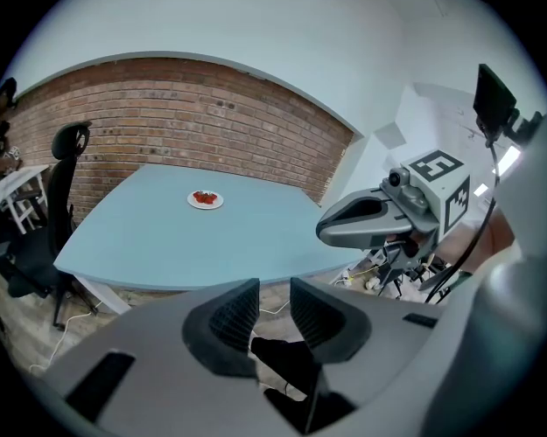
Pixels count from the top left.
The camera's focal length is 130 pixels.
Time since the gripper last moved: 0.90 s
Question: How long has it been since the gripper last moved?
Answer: It has been 0.90 s since the gripper last moved.

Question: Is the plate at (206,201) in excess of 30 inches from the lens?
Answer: No.

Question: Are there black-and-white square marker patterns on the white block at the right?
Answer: Yes, there are.

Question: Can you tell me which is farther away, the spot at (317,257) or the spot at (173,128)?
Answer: The spot at (173,128).

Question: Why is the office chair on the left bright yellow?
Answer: The office chair on the left is actually black, not yellow.

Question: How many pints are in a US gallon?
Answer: 8 pints

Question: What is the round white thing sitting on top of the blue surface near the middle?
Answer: A plate with red items on it

